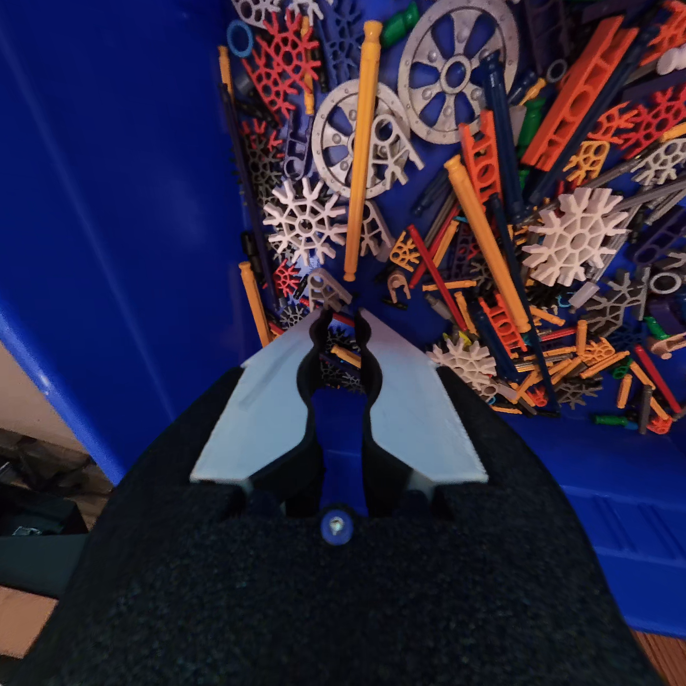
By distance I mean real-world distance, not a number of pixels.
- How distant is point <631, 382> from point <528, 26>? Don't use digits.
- Eighteen centimetres
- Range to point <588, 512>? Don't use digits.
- Fifteen centimetres
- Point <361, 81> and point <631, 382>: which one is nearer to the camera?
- Point <361, 81>
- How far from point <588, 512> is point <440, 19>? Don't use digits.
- Twenty-two centimetres
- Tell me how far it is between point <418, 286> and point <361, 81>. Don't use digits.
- Nine centimetres
